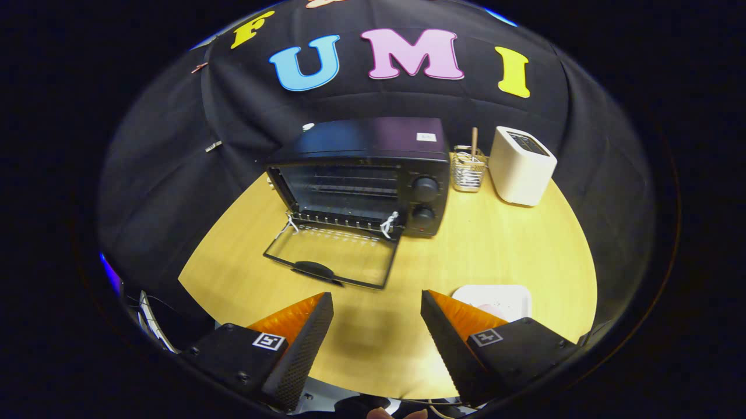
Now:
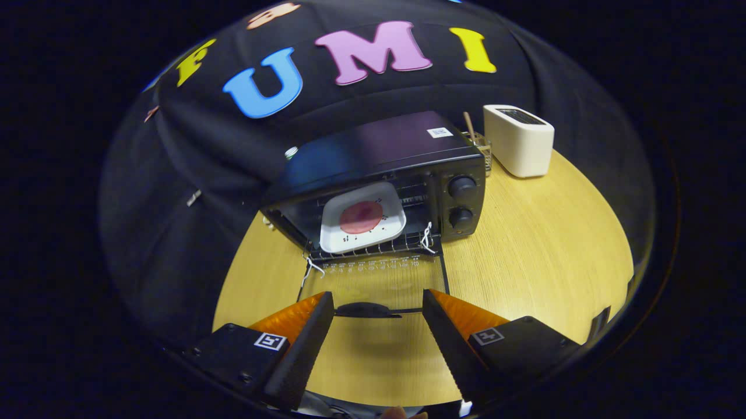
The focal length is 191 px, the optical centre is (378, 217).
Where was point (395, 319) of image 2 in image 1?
[339, 289]
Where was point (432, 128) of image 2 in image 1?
[423, 132]
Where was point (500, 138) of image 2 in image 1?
[501, 160]
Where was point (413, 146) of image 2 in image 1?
[397, 143]
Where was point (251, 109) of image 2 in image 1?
[288, 82]
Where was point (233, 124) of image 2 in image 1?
[268, 91]
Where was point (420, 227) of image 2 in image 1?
[386, 215]
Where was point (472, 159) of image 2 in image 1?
[437, 163]
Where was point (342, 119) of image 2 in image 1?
[366, 109]
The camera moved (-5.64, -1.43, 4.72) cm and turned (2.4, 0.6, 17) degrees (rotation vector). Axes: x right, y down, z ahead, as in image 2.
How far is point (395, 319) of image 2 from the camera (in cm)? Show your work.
Match in image 1: (339, 289)
Lens distortion: too large to triangulate
Estimated depth ≈ 26.5 cm
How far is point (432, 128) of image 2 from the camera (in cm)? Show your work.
Match in image 1: (423, 132)
Lens distortion: too large to triangulate
Estimated depth ≈ 26.2 cm
